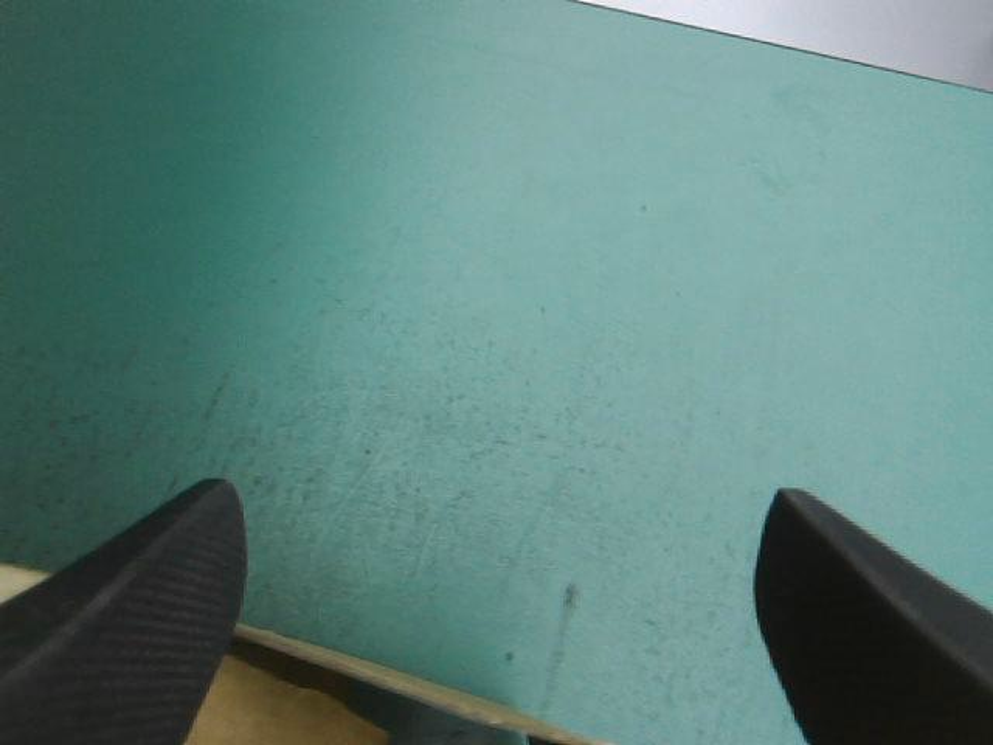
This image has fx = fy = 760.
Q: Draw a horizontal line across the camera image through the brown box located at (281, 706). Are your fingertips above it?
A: Yes
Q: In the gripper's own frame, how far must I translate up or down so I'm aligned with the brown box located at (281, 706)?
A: Down by 190 mm
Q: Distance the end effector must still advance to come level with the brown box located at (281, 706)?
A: 148 mm
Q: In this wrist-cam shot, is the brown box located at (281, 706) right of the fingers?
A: No
